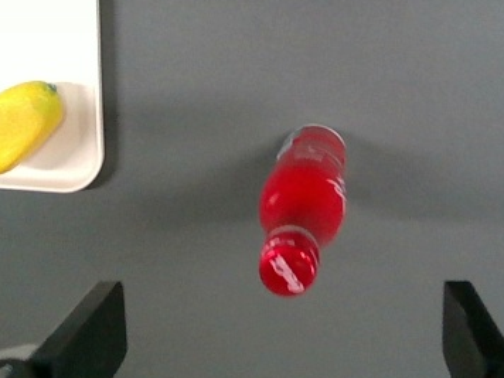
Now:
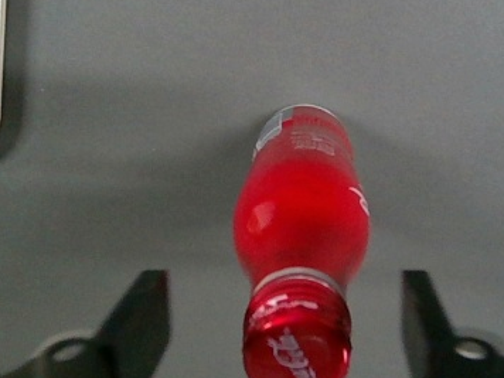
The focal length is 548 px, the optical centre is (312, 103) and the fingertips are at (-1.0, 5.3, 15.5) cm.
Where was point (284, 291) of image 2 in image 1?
[279, 236]
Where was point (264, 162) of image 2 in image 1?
[278, 167]
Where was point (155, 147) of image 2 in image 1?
[209, 163]
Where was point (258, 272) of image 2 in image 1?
[269, 228]
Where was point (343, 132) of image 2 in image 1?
[339, 144]
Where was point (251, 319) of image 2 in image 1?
[263, 253]
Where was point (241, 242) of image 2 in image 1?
[262, 214]
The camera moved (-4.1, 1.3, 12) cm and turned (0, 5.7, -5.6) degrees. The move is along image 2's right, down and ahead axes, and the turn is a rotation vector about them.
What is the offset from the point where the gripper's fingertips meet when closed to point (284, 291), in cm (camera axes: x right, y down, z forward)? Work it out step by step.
Match in image 1: (279, 236)
Lens distortion: small
Without the rotation = (279, 236) rotated by (0, -5.7, 5.6) degrees = (211, 231)
Shift in x = 211 - 284 = -73 px
Pixels from centre = 211 - 312 = -101 px
Depth = (focal length * move right - pixels from centre * move ahead) / shift = (548 * (-4.1) - (-101) * 12) / (-73) = (-2246.8 - (-1212)) / (-73) = -1034.8 / (-73) = 14.2 cm
Right of the camera = (x - centre x) * depth / focal length = (284 - 312) * 14.2 / 548 = -0.7 cm
Down from the camera = (y - centre y) * depth / focal length = (291 - 103) * 14.2 / 548 = 4.9 cm
Offset = (right, down, depth) - fingertips = (-0.7, 4.9, 14.2) - (-1.0, 5.3, 15.5) = (0.3, -0.4, -1.3) cm
Would the fingertips close on that exact spot? yes
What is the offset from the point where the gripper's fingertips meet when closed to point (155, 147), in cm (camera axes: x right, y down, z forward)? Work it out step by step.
Match in image 1: (209, 163)
Lens distortion: small
Without the rotation = (209, 163) rotated by (0, -5.7, 5.6) degrees = (146, 151)
Shift in x = 146 - 155 = -9 px, too small to triangulate
Depth by eye ≈ 30.7 cm
Right of the camera = (x - centre x) * depth / focal length = (155 - 312) * 30.7 / 548 = -8.8 cm
Down from the camera = (y - centre y) * depth / focal length = (147 - 103) * 30.7 / 548 = 2.5 cm
Offset = (right, down, depth) - fingertips = (-8.8, 2.5, 30.7) - (-1.0, 5.3, 15.5) = (-7.8, -2.8, 15.2) cm
Would the fingertips close on that exact spot? no
